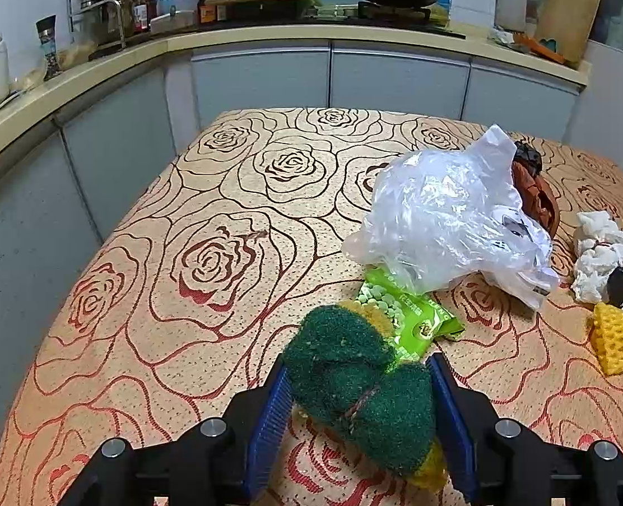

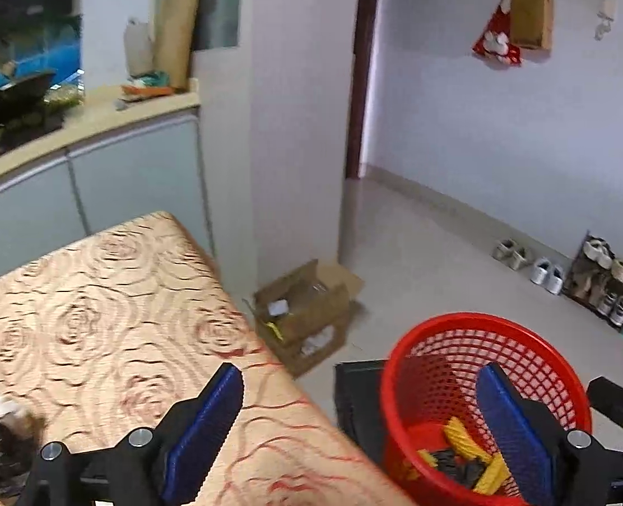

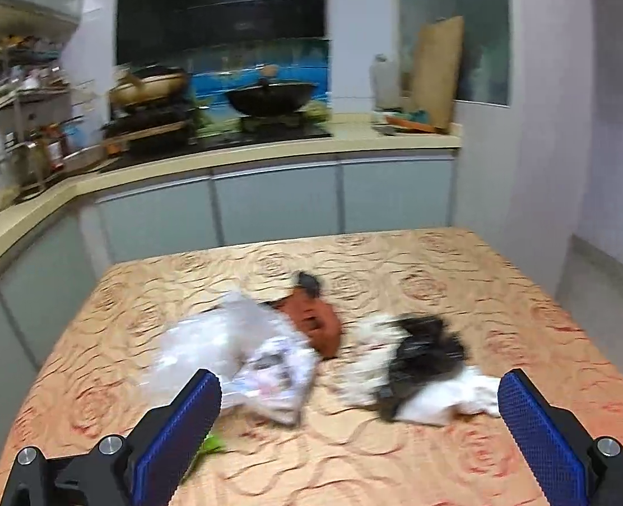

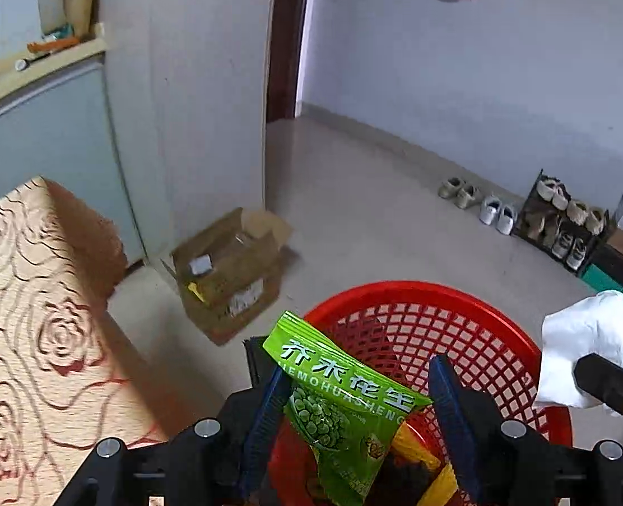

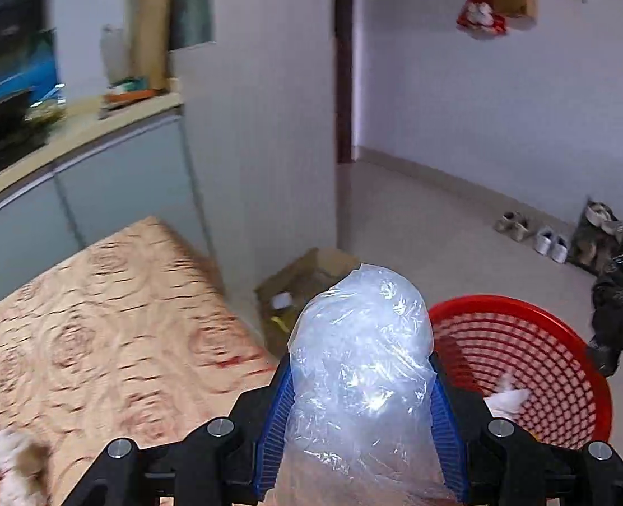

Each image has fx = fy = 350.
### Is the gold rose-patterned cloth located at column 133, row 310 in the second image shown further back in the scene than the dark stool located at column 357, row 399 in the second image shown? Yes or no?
no

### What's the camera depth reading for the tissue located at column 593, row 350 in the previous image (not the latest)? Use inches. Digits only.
4.4

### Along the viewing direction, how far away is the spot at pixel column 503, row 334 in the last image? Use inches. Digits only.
12.2

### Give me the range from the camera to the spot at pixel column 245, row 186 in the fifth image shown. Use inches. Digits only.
31.4

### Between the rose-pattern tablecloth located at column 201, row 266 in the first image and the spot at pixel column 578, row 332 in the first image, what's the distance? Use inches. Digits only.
10.1

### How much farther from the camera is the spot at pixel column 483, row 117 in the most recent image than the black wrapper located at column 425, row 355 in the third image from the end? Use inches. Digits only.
52.2

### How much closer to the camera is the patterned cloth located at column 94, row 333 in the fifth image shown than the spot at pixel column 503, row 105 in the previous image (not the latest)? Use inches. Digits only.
41.2

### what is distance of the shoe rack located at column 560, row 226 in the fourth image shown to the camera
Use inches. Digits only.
47.8

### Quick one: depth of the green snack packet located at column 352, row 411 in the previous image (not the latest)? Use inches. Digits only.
3.9

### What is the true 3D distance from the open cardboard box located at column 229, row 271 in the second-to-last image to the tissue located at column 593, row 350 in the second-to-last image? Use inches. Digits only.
31.9

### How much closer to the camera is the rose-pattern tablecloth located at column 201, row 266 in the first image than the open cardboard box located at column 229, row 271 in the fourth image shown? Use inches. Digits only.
24.6

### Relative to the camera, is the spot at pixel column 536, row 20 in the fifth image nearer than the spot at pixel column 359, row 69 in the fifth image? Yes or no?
yes

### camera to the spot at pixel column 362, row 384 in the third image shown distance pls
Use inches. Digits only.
10.3

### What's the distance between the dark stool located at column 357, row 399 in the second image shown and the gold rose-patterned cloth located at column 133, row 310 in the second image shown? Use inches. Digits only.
12.2

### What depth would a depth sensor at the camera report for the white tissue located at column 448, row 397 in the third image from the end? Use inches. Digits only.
8.9

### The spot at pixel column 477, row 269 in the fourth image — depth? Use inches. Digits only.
48.1

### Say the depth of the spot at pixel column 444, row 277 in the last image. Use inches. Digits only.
51.3

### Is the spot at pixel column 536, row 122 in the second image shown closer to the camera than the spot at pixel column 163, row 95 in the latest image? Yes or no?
no

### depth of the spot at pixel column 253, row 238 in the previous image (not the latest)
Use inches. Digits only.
36.4

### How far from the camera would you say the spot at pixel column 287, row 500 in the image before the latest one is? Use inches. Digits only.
5.3

